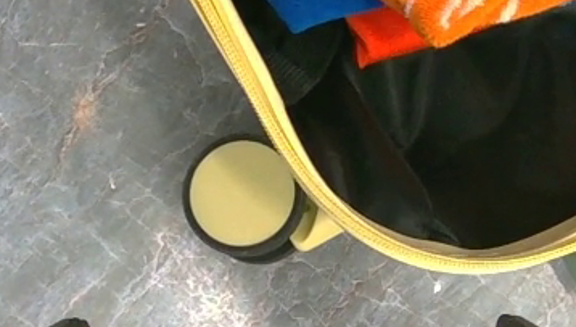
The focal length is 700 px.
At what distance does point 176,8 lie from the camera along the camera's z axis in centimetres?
35.4

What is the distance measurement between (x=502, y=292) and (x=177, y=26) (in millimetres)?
215

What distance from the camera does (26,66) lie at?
35.2cm

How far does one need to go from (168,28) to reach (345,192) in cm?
14.3

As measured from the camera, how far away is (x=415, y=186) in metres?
0.273

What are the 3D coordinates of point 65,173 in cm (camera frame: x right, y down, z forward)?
(-11.2, 0.5, 35.2)

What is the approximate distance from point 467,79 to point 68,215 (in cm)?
20.9

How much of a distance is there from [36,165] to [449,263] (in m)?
0.217

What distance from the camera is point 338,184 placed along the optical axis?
0.267m

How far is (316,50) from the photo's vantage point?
12.18 inches

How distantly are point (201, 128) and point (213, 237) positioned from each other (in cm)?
7.4

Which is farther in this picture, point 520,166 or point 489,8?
point 520,166

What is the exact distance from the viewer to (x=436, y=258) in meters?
0.239

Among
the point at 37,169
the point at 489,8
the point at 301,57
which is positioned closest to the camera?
the point at 489,8

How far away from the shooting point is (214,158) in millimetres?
307

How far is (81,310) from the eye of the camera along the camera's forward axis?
353 mm

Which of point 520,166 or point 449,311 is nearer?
point 520,166

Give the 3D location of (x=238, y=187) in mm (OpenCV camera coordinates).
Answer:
(-21, 11, 302)

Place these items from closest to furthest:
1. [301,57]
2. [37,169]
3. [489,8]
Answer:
[489,8] → [301,57] → [37,169]

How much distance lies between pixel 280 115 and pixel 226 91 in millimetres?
119

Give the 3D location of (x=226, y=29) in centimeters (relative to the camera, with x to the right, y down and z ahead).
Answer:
(-2.1, -4.4, 23.9)

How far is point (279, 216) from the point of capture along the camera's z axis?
29.7 cm
